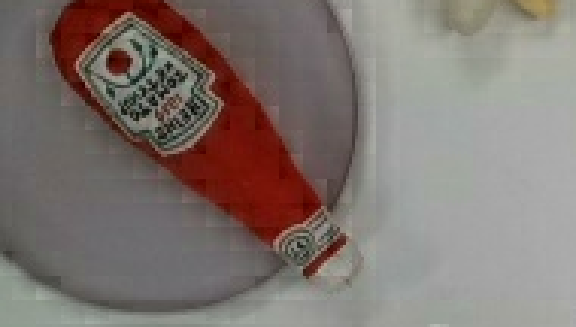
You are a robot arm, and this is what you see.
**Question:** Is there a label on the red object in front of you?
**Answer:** Yes, there is a label on it.

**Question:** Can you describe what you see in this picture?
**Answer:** A red ketchup bottle with a white cap lies across a round mauve-grey plate on a pale surface, with part of a yellowish object at the top right edge.

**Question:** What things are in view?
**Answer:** Ketchup bottle, round plate, pale surface, partly seen yellowish object.

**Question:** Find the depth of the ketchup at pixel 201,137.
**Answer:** Close to 51.4 cm.

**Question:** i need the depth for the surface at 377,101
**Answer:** Looks like 55.0 cm.

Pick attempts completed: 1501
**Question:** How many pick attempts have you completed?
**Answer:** I have completed 1501 pick attempts.

